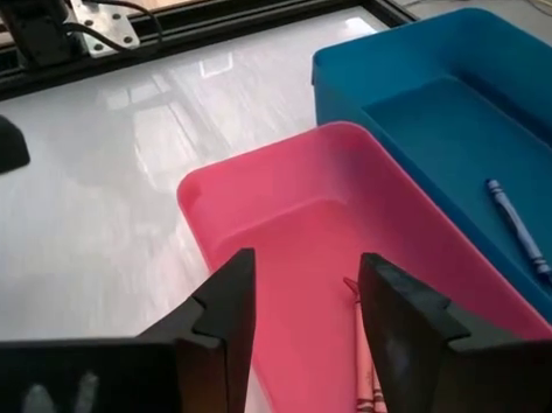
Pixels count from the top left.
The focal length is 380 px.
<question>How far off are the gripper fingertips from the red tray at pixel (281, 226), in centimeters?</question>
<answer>17.4 centimeters</answer>
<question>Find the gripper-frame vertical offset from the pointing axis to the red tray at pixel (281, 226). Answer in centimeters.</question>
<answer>down by 5.9 centimeters</answer>
